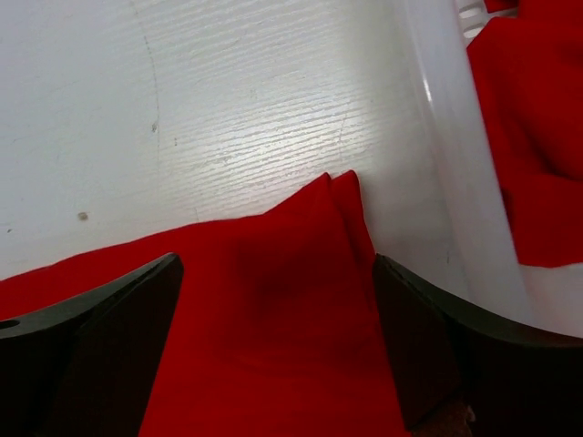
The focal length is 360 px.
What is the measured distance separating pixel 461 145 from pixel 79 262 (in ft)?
0.752

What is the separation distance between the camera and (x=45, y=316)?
0.269 feet

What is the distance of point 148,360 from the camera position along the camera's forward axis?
4.57 inches

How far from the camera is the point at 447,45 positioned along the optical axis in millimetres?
168

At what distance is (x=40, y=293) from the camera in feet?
0.754

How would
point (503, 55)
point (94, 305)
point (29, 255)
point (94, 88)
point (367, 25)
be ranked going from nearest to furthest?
point (94, 305), point (503, 55), point (367, 25), point (94, 88), point (29, 255)

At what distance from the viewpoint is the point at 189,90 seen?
0.201m

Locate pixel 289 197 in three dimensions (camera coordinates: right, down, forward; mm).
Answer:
(-1, -15, 200)

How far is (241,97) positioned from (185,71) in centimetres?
3.6

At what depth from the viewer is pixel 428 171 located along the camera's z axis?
0.188 metres

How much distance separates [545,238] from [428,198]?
0.058 m

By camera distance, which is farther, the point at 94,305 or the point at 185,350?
the point at 185,350

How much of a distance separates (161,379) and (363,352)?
12.8 centimetres

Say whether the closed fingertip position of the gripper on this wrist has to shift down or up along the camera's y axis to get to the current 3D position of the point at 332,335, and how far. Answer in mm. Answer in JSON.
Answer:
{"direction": "down", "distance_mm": 45}

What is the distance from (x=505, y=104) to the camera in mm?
154

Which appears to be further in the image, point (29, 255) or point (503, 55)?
point (29, 255)

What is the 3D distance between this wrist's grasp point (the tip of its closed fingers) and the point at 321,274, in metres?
0.051

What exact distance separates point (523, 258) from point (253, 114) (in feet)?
0.487

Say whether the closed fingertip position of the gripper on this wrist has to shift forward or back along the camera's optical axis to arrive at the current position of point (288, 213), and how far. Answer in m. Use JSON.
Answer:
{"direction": "forward", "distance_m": 0.048}

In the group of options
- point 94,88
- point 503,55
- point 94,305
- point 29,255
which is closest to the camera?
point 94,305

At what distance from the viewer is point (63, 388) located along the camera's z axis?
73 mm

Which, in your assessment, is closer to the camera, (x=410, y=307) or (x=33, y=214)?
(x=410, y=307)

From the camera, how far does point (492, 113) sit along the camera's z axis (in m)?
0.161

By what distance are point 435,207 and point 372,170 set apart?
0.039 meters

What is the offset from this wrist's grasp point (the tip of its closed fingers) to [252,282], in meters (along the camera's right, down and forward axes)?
(-0.016, 0.017, 0.053)

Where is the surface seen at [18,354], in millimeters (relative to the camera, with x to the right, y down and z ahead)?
(-47, 23, 61)

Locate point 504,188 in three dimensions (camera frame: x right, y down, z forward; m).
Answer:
(0.095, -0.016, 0.158)
